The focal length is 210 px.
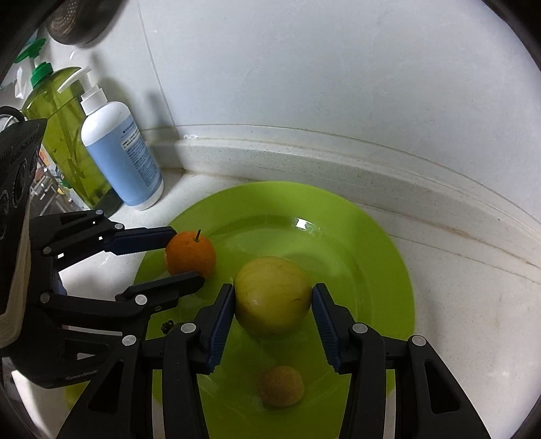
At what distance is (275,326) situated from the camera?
105 millimetres

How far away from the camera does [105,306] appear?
0.075 metres

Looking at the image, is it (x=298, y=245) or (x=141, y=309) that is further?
(x=298, y=245)

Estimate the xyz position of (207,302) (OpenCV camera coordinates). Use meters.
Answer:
(-0.051, 0.055, 0.150)

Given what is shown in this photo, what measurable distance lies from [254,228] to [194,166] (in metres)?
0.127

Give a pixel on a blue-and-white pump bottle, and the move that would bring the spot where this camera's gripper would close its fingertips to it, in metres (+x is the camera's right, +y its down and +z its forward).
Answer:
(120,149), offset (-0.149, -0.117, 0.021)

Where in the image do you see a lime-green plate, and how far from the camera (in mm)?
[379,257], 145 mm

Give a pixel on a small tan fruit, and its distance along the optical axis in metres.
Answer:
(281, 387), 0.094 metres

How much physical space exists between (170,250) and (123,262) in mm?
100

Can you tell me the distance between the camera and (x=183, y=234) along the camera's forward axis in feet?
0.480

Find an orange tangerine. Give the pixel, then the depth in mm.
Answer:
(190,253), 138 mm

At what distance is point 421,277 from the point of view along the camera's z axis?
0.485 ft

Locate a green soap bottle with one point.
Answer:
[64, 135]

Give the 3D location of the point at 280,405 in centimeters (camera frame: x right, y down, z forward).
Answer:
(0.4, 10.3, 9.2)

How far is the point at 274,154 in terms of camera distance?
0.188 metres

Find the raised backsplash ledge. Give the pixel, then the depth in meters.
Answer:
[338,162], 0.172 meters

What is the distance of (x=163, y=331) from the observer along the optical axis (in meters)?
0.119

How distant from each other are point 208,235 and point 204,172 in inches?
4.13

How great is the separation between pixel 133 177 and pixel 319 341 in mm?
230

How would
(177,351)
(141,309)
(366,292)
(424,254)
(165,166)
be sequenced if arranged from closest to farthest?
(177,351) → (141,309) → (366,292) → (424,254) → (165,166)

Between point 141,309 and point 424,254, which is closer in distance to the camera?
point 141,309

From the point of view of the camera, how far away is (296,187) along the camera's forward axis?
0.611ft

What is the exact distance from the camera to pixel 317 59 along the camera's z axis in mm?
112
